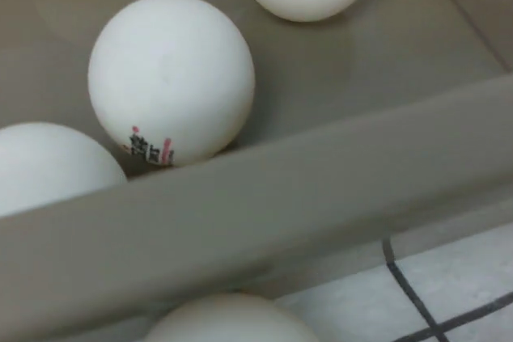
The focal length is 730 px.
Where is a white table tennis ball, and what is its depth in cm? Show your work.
Pixel: (169, 64)
Endpoints: (88, 80), (254, 80)
Apparent size = 254 - 88 = 166 px
True size ≈ 3.9 cm
Distance = focal length × true size / apparent size = 730 × 3.9 / 166 = 17.2 cm
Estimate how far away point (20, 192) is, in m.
0.14
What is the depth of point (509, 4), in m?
0.22
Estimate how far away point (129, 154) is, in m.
0.18
